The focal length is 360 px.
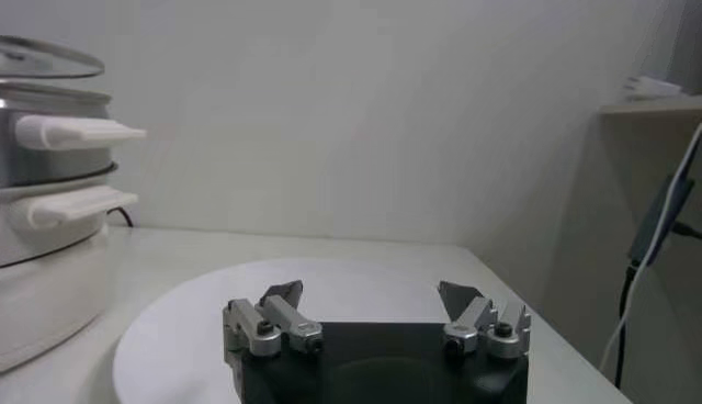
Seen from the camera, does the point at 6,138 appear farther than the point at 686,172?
No

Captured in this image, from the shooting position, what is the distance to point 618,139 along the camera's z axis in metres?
0.656

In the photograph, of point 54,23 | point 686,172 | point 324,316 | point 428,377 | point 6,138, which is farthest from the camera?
point 54,23

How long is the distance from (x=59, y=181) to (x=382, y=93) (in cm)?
46.8

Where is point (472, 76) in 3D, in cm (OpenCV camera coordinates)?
(19.9, -22.1, 61.7)

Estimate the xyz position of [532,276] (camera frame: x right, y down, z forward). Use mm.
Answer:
(347, 136, 708)

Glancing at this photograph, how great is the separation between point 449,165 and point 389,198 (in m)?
0.121

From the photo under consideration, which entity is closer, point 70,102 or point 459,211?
point 70,102

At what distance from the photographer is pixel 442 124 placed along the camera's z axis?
2.076 ft

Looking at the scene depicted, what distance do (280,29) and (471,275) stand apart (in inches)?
19.32

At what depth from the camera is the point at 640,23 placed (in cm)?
61.2

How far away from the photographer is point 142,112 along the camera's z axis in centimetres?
60.9

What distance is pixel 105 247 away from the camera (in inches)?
14.07

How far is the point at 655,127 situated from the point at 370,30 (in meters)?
0.543

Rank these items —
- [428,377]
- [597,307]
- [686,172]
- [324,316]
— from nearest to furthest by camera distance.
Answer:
1. [428,377]
2. [324,316]
3. [686,172]
4. [597,307]

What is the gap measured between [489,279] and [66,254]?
0.496m

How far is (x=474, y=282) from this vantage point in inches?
20.28

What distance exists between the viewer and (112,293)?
405mm

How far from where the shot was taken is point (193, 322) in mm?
333

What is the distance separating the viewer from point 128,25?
579 millimetres

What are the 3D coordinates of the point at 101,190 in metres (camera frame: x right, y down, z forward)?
(-0.222, -0.014, 0.315)

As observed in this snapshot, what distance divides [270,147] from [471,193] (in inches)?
14.51
